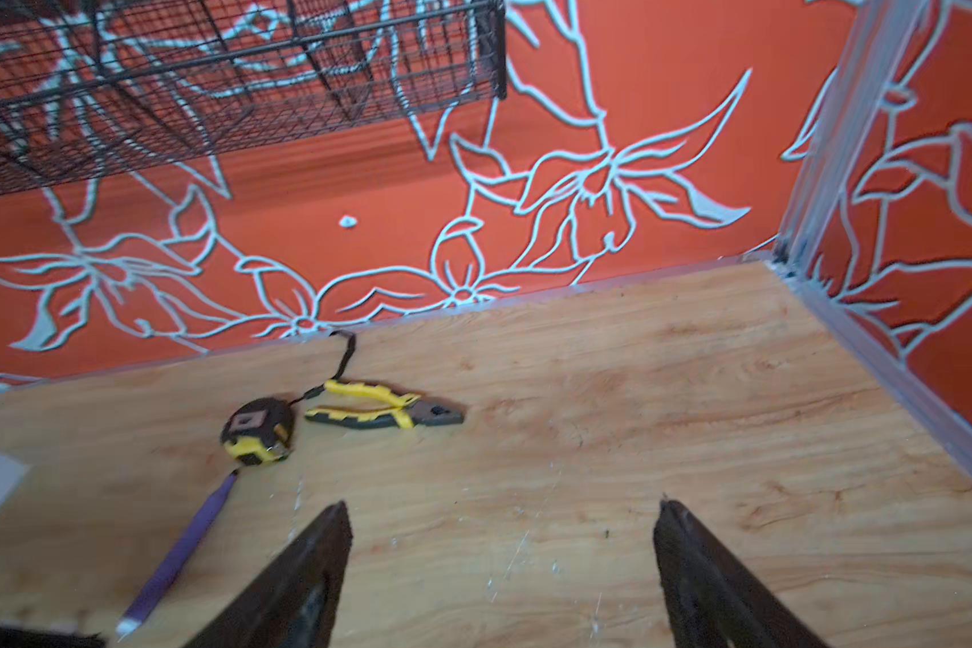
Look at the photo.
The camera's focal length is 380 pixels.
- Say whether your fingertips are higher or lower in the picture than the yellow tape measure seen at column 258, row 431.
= lower
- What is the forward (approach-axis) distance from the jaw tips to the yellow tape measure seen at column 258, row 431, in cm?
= 23.2
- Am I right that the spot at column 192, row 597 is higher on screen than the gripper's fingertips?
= no
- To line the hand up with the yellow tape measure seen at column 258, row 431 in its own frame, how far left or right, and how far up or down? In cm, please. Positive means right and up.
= -24.4, -19.6
